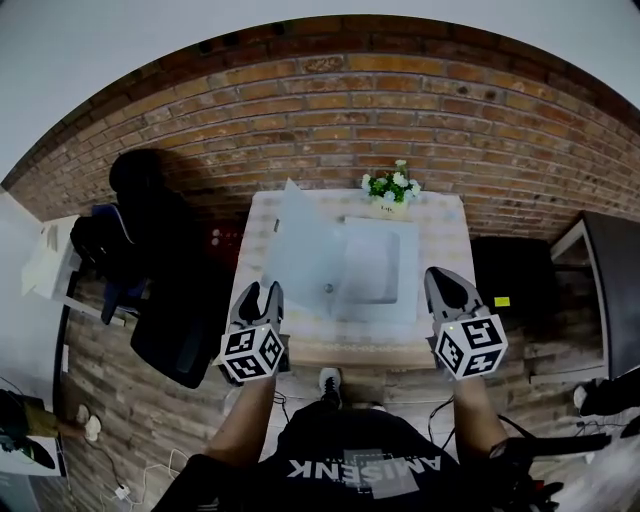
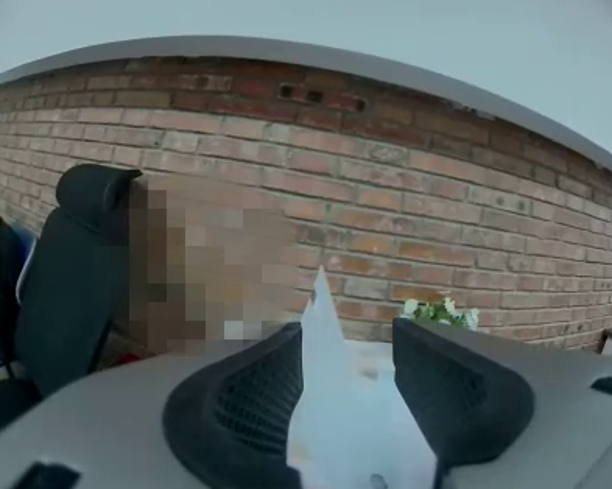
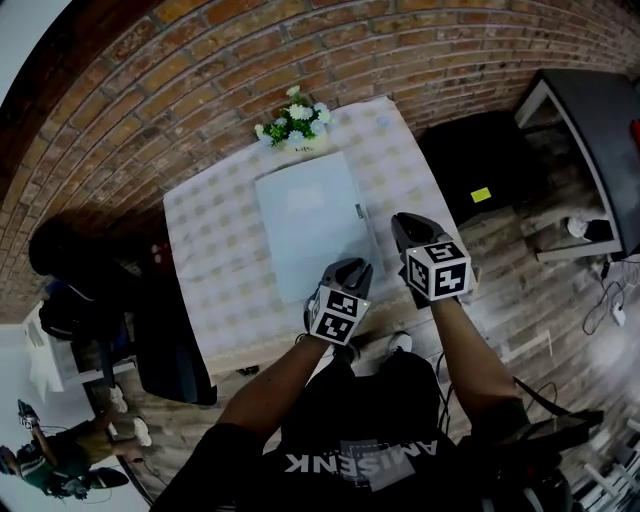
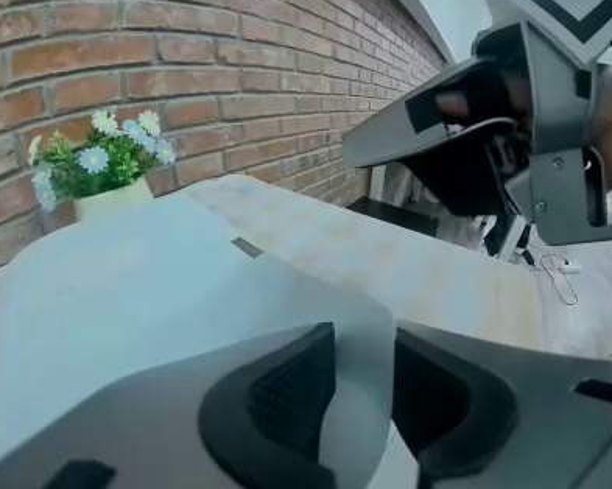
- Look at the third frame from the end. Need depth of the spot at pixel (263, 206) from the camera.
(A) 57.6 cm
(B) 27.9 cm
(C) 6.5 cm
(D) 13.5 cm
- (A) 57.6 cm
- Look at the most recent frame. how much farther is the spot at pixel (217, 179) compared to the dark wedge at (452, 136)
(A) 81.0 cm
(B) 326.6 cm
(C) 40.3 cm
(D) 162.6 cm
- (C) 40.3 cm
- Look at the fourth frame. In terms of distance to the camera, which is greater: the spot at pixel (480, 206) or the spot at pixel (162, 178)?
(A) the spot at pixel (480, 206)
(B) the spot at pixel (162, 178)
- (B) the spot at pixel (162, 178)
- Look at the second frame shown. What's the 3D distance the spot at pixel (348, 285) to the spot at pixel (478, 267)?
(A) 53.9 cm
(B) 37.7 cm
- (B) 37.7 cm
